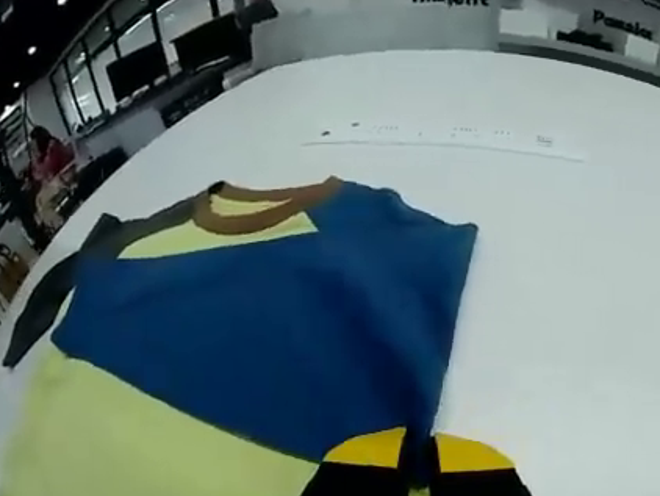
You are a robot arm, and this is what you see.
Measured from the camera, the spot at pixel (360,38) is 34 in away.
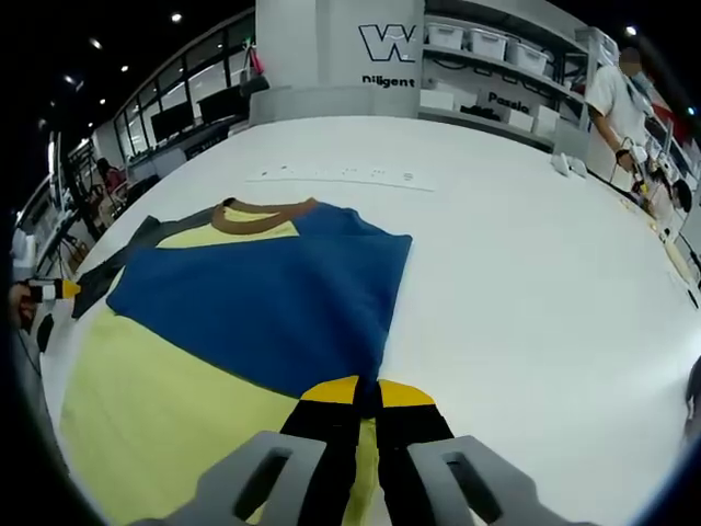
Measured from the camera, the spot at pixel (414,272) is 7 in away.
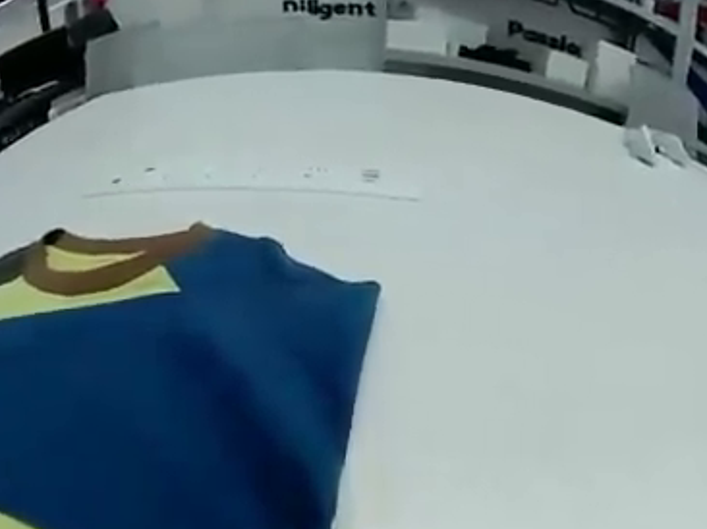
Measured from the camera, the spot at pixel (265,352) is 6 in away.
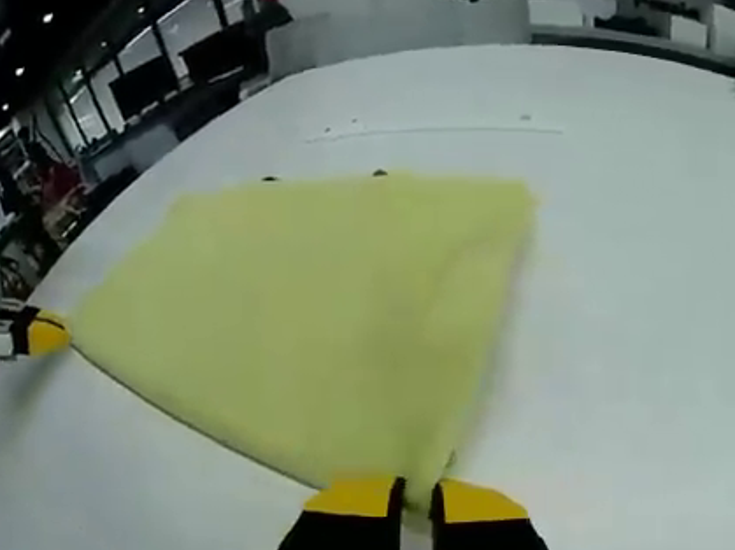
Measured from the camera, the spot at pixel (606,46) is 62 in away.
